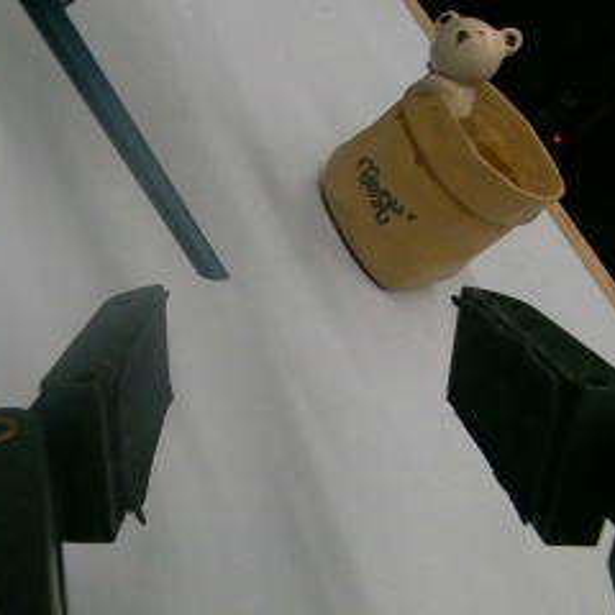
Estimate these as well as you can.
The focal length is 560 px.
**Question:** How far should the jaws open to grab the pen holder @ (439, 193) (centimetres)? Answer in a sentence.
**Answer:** For the pen holder @ (439, 193), the width is 10.0 cm.

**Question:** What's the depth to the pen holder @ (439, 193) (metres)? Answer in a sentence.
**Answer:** The z-distance from the camera to the pen holder @ (439, 193) is 0.225 m.

